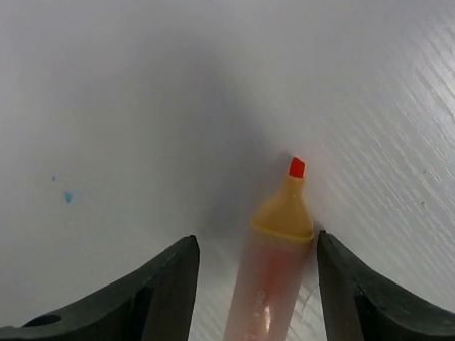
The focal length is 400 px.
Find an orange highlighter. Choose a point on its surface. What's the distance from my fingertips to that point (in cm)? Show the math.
Where the fingertips would meet: at (257, 243), depth ≈ 14.9 cm
Orange highlighter: at (279, 243), depth ≈ 14.4 cm
Ahead = object depth - fingertip depth = 14.4 - 14.9 = -0.5 cm
Right of the fingertips ≈ 0.8 cm
Down from the fingertips ≈ 0.0 cm
Distance = √(ahead² + right² + down²) = √((-0.5)² + 0.8² + 0.0²) = 0.9 cm
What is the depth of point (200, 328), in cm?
17.1
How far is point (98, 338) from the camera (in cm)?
6.4
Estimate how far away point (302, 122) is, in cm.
14.3
